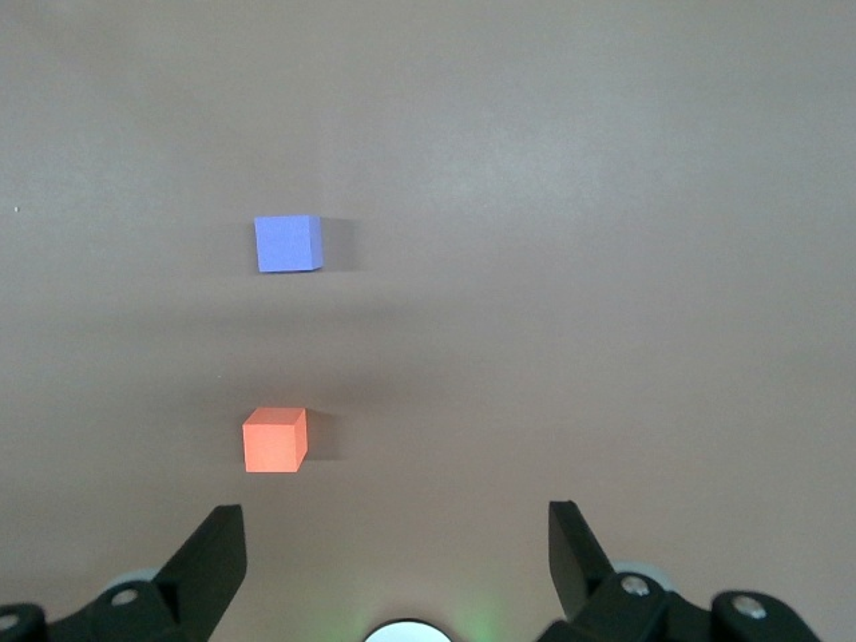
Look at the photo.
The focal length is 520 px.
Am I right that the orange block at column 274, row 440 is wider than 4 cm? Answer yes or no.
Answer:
Yes
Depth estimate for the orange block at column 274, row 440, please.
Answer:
About 0.612 m
